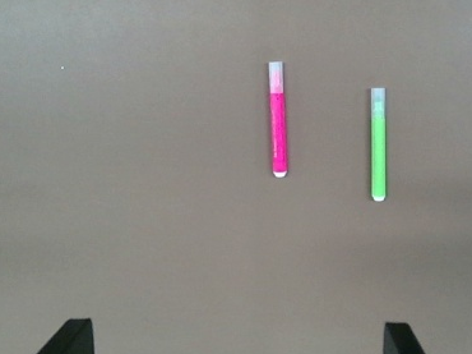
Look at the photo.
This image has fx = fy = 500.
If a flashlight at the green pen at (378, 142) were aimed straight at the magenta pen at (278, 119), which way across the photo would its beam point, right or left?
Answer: left
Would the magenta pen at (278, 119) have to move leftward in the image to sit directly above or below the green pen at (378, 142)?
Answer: no
